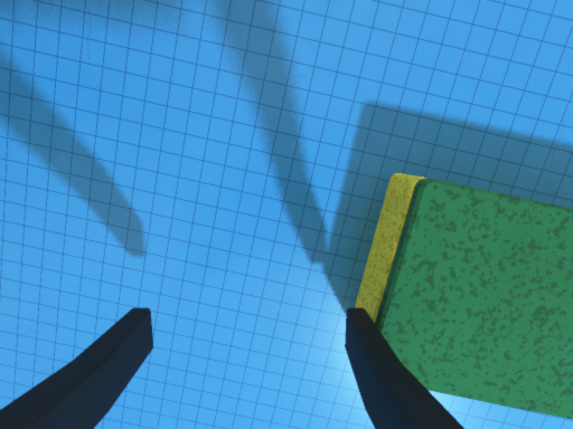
is point 224,114 more distant from the lens than the sponge @ 476,293
Reply YES or NO.
Answer: YES
Checking: how far is point 274,190 from point 162,69 in millimetres?
Answer: 63
Hey, which is nearer the camera, point 149,382 or point 162,69?
Answer: point 162,69
distance from camera to point 387,45 in millimetres?
Answer: 114
